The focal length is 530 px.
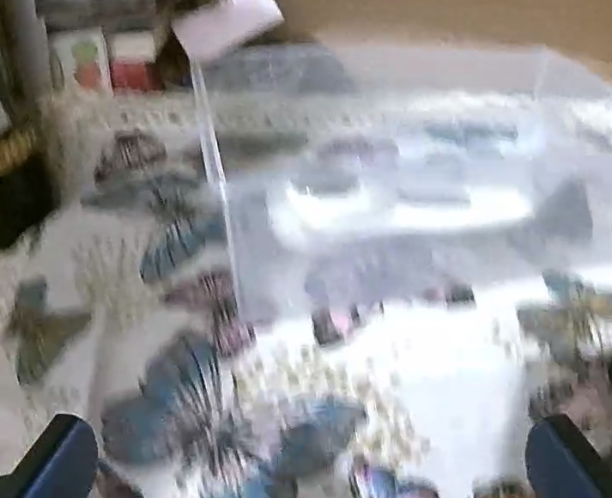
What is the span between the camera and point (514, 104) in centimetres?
38.4

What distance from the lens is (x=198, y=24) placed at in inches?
12.99

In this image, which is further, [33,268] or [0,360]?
[33,268]

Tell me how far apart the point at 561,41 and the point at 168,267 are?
0.431 meters

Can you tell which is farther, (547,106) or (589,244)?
(547,106)

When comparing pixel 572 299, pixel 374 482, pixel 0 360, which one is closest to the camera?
pixel 374 482

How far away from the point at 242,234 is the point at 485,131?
0.259 meters

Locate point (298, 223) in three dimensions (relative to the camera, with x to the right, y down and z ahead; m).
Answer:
(-0.003, -0.009, 0.194)

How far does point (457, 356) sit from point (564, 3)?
1.312ft

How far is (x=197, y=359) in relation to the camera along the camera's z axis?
20.8 centimetres

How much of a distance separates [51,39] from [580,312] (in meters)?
0.329

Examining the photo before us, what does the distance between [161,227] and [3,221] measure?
95 millimetres

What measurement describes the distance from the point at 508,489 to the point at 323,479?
0.215 ft

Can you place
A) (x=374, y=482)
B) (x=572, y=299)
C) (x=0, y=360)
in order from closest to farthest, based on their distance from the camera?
1. (x=374, y=482)
2. (x=0, y=360)
3. (x=572, y=299)

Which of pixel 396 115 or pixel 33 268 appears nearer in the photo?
pixel 33 268

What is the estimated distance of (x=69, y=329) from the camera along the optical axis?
0.217m

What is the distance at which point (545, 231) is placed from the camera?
22.9cm

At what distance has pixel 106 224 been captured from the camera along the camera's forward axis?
0.272 metres

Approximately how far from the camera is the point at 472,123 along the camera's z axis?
38.2cm

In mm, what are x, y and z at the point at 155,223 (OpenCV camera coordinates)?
(-80, -14, 273)

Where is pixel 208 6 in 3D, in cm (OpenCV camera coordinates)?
(-6.6, -16.4, 32.6)

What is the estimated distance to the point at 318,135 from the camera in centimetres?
36.3

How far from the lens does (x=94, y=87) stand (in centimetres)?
30.4
